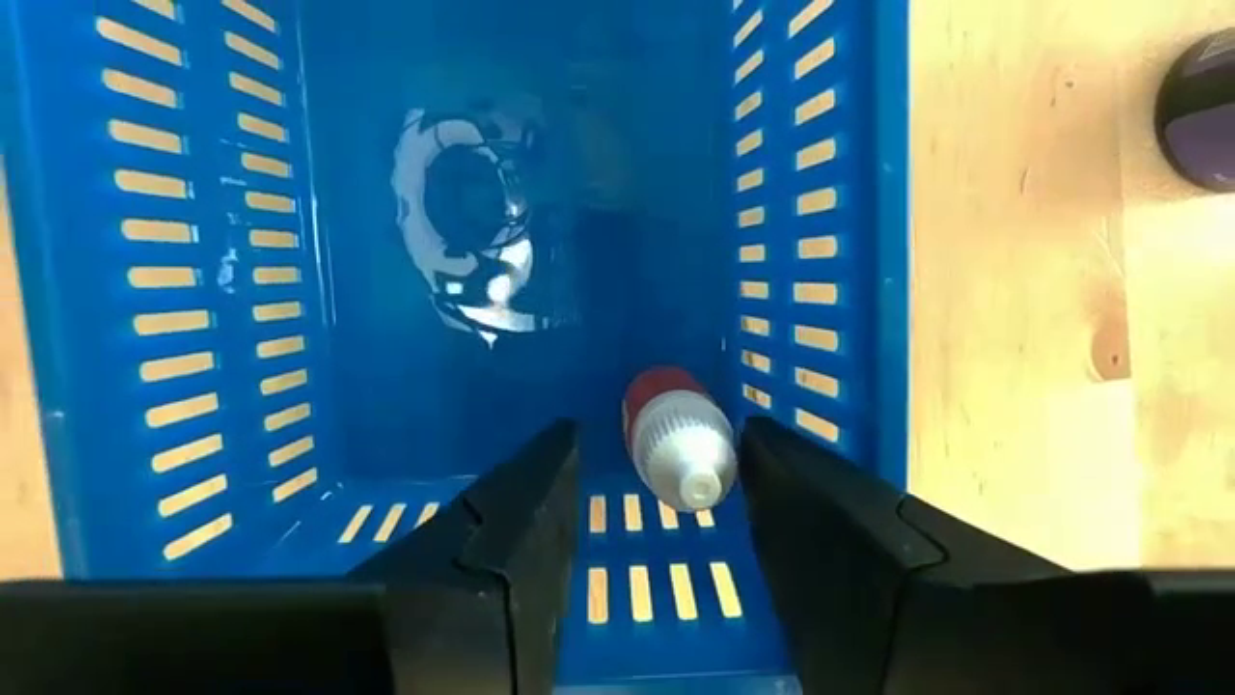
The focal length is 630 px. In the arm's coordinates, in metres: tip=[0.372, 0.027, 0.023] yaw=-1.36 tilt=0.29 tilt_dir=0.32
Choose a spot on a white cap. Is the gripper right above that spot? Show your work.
White cap: at (674, 443)
Going straight down, the gripper lands at: (674, 449)
Gap right in the picture ≈ -0.001 m
Gap up in the picture ≈ 0.004 m
Picture right, in the arm's axes = (cos(yaw), sin(yaw)) = (cos(-1.36), sin(-1.36)) = (0.209, -0.978)
Picture up, in the arm's axes = (-sin(yaw), cos(yaw)) = (0.978, 0.209)
Move = gap right · picture right + gap up · picture up = -0.001 · (0.209, -0.978) + 0.004 · (0.978, 0.209) = (0.004, 0.002) m
New position = tip + move = (0.372, 0.027) + (0.004, 0.002) = (0.376, 0.029) m
Distance to move = √(0.004² + 0.002²) = 0.004 m
Lined up (within 0.02 m)? 0.004 < 0.02, so yes
